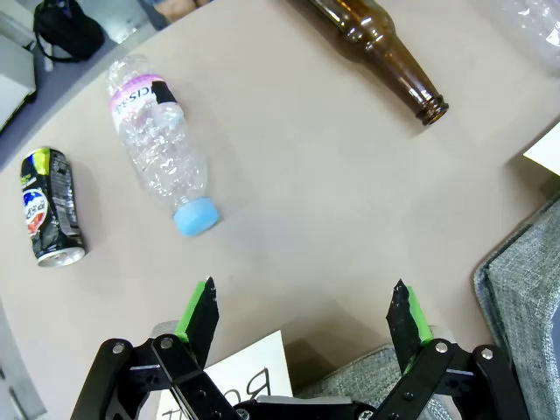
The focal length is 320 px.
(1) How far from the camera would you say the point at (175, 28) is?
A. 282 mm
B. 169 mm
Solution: A
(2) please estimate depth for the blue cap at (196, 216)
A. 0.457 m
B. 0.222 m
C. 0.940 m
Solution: B
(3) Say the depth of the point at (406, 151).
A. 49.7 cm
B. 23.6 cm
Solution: B
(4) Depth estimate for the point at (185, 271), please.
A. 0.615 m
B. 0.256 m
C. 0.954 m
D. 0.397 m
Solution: B
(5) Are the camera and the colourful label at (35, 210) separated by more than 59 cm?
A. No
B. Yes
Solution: A
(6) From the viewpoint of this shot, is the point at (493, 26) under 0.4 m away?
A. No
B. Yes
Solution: B
